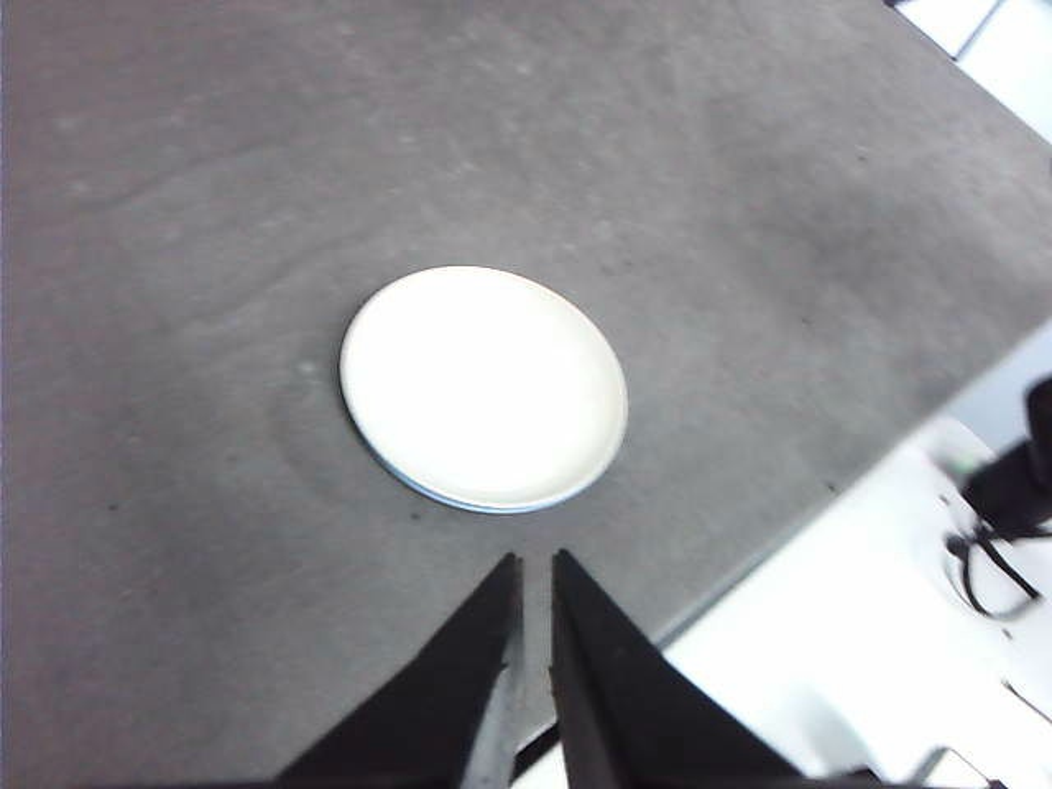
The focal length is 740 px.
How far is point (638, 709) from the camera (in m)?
0.077
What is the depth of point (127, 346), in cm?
51.2
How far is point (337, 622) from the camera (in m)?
0.452
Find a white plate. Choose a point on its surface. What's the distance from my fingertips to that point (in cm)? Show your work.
Where the fingertips would meet: pixel (544, 574), depth ≈ 12.3 cm
White plate: pixel (484, 387), depth ≈ 54.4 cm
Ahead = object depth - fingertip depth = 54.4 - 12.3 = 42.1 cm
Right of the fingertips ≈ -4.1 cm
Down from the fingertips ≈ -3.6 cm
Straight-line distance = sqrt(ahead^2 + right^2 + down^2) = sqrt(42.1^2 + (-4.1)^2 + (-3.6)^2) = 42.5 cm
